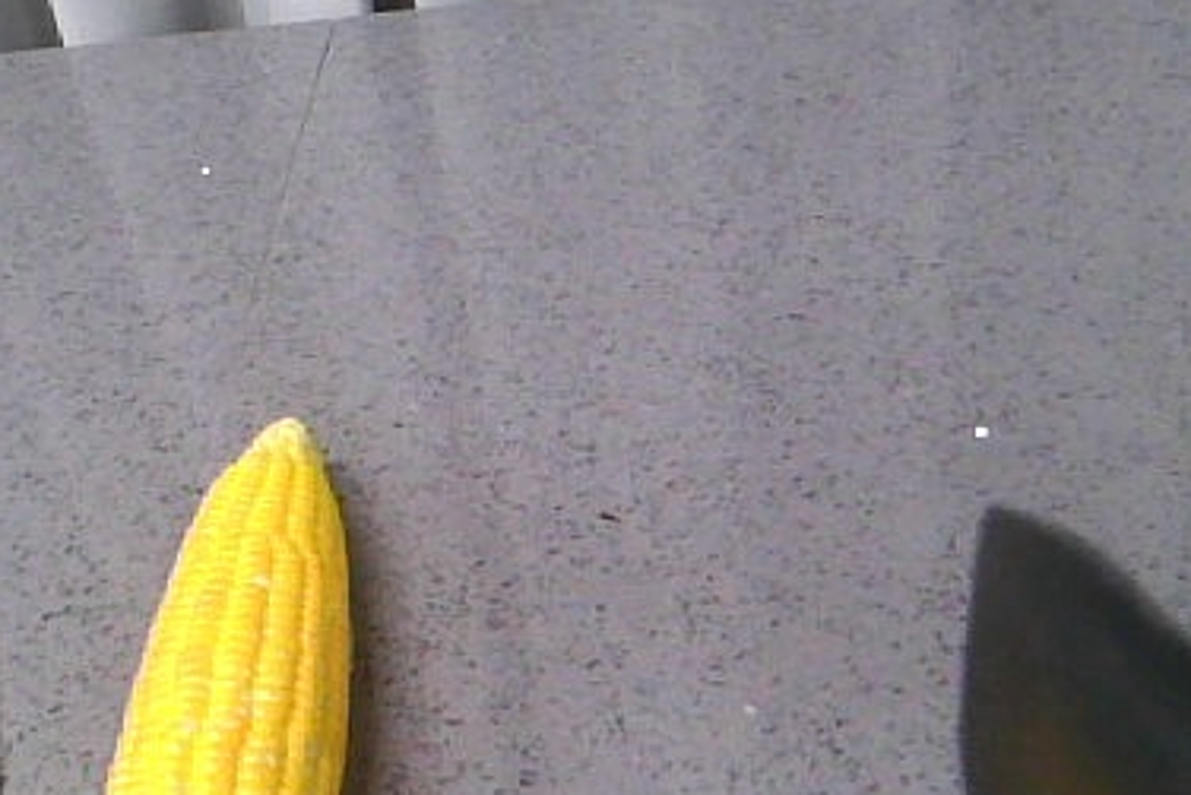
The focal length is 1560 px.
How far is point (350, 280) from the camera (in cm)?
55.1
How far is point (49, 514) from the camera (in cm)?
46.6
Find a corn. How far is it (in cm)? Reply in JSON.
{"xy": [226, 768], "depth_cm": 31.4}
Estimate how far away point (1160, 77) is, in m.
0.59
